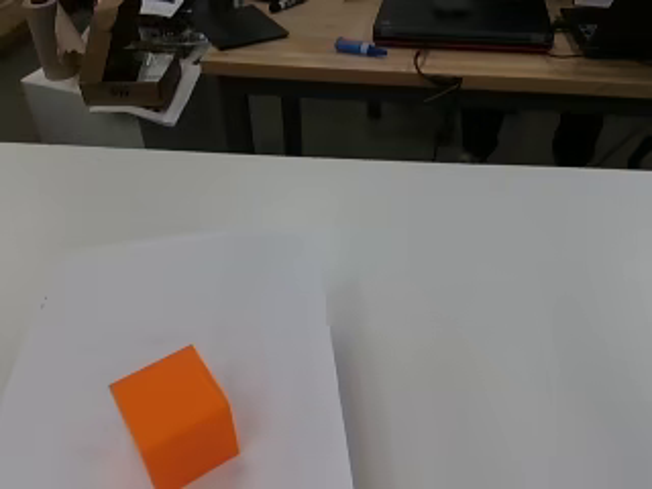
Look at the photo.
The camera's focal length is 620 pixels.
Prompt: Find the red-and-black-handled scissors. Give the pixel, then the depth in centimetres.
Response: I can't see the red-and-black-handled scissors here.

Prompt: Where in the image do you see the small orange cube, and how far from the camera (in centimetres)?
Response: <176, 414>, 32.7 centimetres

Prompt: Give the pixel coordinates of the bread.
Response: I can't find the bread in this picture.

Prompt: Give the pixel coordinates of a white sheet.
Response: <174, 327>

